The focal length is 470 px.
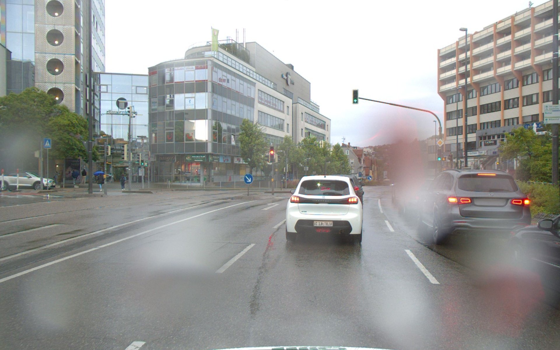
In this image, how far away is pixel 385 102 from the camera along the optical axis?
33202 mm

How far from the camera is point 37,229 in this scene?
37.7 ft

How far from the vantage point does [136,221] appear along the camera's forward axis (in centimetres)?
1371

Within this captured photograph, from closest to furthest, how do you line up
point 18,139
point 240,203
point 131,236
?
1. point 131,236
2. point 240,203
3. point 18,139

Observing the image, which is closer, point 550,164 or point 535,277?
point 535,277

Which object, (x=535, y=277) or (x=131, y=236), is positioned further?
(x=131, y=236)

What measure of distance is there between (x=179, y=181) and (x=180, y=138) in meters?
12.0

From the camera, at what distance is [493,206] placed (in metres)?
9.66

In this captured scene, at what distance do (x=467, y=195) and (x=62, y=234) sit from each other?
29.1 feet

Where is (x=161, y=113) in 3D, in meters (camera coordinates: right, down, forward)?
(-17.26, -7.83, 66.24)

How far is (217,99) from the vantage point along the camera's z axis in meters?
65.4

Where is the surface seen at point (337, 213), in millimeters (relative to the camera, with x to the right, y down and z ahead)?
(1108, 836, 9873)

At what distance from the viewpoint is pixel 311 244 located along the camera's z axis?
9.89 metres

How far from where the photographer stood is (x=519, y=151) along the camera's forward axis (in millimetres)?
33322

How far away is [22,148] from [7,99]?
7.54 m

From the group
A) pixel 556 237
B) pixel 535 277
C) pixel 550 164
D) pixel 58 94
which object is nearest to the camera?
pixel 556 237

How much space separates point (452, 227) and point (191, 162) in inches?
2309

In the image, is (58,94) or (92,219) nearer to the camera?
(92,219)

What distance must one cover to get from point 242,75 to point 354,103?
146 ft

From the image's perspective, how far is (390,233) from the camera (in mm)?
12007

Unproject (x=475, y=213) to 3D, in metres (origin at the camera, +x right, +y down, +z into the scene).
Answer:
(3.92, 0.80, 9.67)

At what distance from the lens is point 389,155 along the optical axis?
204 ft

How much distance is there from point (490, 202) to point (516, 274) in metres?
3.13
